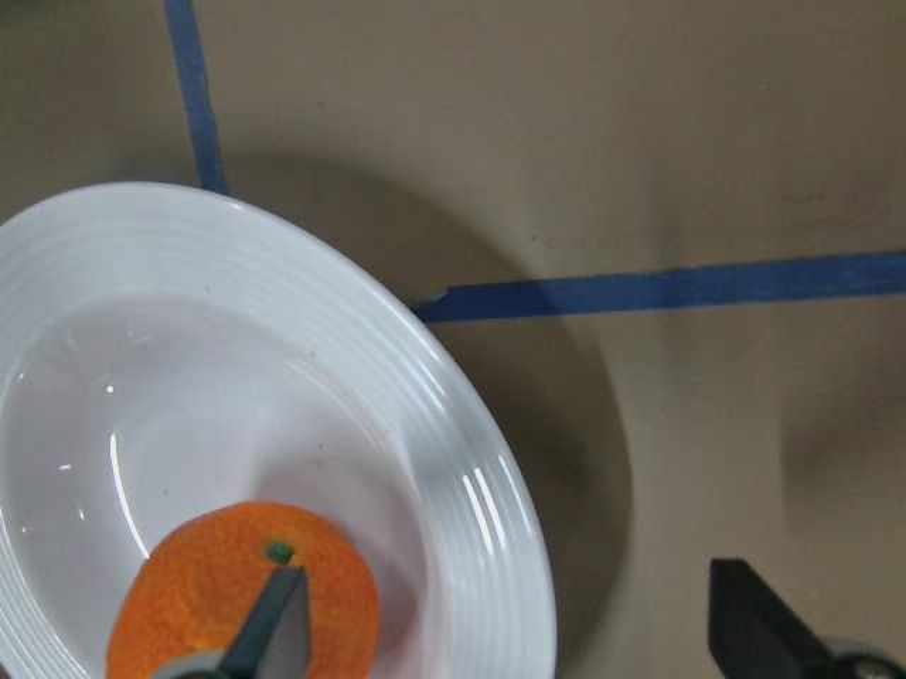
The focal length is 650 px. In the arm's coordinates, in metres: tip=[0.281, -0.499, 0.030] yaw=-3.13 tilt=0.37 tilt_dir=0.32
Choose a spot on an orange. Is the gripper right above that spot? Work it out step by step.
Orange: at (196, 587)
Spot straight below the gripper: (513, 565)
Gap right in the image: about -0.076 m
Gap up in the image: about -0.005 m
Image right, in the arm's axes = (cos(yaw), sin(yaw)) = (cos(-3.13), sin(-3.13)) = (-1.000, -0.012)
Image up, in the arm's axes = (-sin(yaw), cos(yaw)) = (0.012, -1.000)
Move = gap right * image right + gap up * image up = -0.076 * (-1.000, -0.012) + (-0.005) * (0.012, -1.000) = (0.076, 0.006) m
Target = tip + move = (0.281, -0.499) + (0.076, 0.006) = (0.357, -0.493) m
Distance to move = sqrt(0.076^2 + 0.006^2) = 0.076 m
Lined up (within 0.02 m)? 0.076 >= 0.02, so no
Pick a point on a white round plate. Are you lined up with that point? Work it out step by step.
White round plate: at (203, 360)
Spot straight below the gripper: (513, 565)
Gap right in the image: about -0.100 m
Gap up in the image: about 0.045 m
Image right, in the arm's axes = (cos(yaw), sin(yaw)) = (cos(-3.13), sin(-3.13)) = (-1.000, -0.012)
Image up, in the arm's axes = (-sin(yaw), cos(yaw)) = (0.012, -1.000)
Move = gap right * image right + gap up * image up = -0.100 * (-1.000, -0.012) + 0.045 * (0.012, -1.000) = (0.101, -0.044) m
Target = tip + move = (0.281, -0.499) + (0.101, -0.044) = (0.382, -0.543) m
Distance to move = sqrt(0.101^2 + (-0.044)^2) = 0.110 m
Lined up (within 0.02 m)? 0.110 >= 0.02, so no
